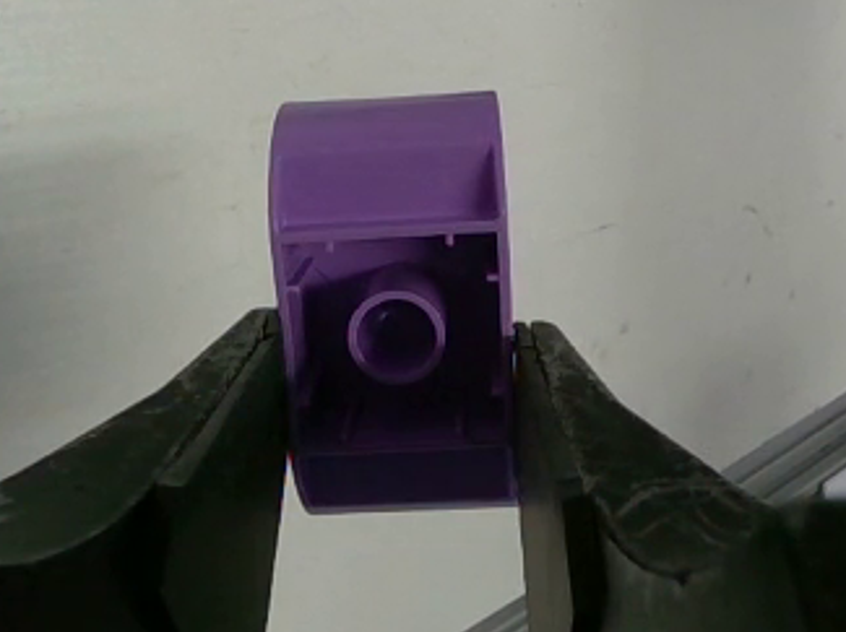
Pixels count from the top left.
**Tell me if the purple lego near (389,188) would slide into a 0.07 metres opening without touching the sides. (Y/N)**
Y.

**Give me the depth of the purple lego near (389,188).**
0.135 metres from the camera.

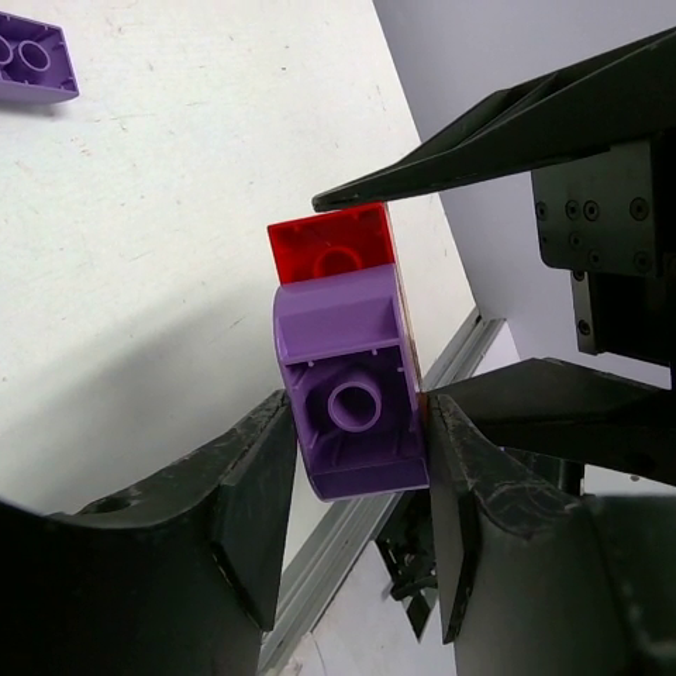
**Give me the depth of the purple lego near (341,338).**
0.136 metres from the camera.

